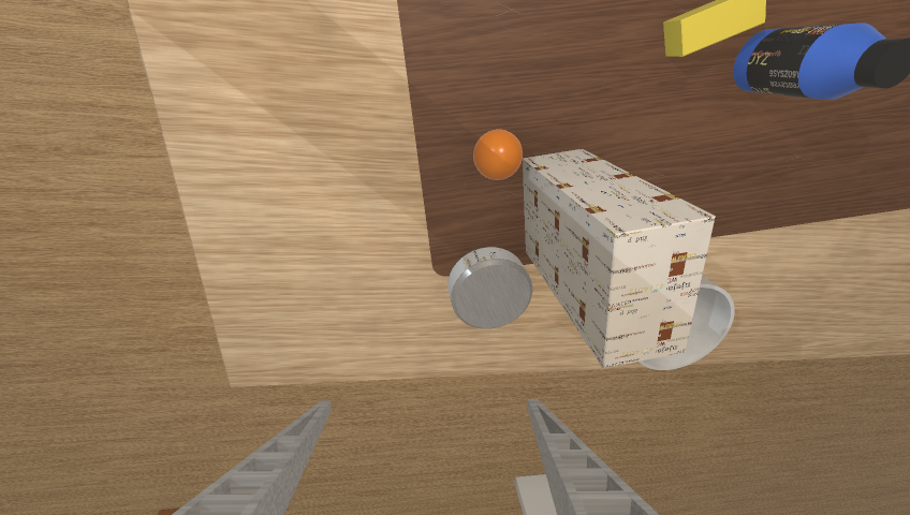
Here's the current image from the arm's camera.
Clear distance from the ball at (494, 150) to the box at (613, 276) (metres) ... 0.009
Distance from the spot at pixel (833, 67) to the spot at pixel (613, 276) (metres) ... 0.238
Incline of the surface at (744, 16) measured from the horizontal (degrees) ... 0
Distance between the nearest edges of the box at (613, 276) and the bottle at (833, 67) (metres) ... 0.150
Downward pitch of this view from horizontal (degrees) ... 61
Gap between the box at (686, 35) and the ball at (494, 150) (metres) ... 0.148
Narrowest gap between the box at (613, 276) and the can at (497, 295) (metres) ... 0.010
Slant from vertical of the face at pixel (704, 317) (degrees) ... 5
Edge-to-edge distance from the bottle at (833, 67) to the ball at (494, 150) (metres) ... 0.210
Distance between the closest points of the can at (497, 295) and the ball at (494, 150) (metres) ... 0.077
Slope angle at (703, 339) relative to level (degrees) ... 87
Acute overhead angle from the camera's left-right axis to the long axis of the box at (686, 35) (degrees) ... 20
